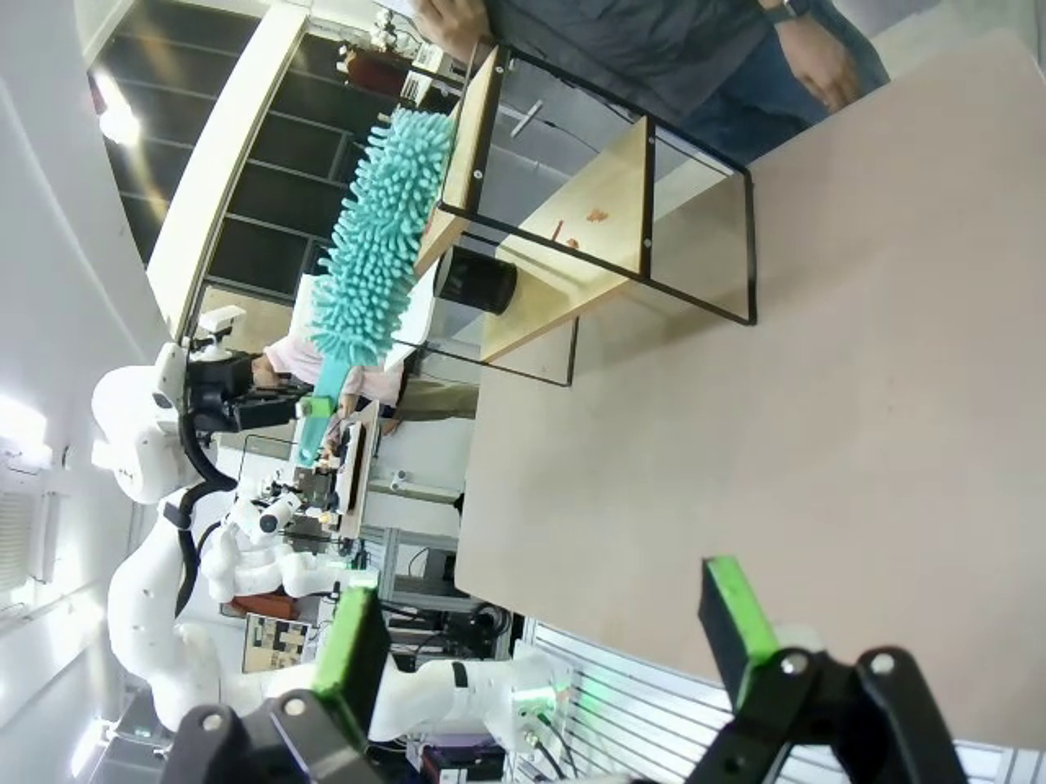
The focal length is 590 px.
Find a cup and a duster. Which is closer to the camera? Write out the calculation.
Cup: at (479, 281), depth ≈ 81.2 cm
Duster: at (373, 268), depth ≈ 58.6 cm
Comparison: 58.6 < 81.2
Closer to the camera: duster
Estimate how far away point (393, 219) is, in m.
0.573
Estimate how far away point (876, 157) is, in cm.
46.9
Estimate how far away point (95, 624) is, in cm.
341.8
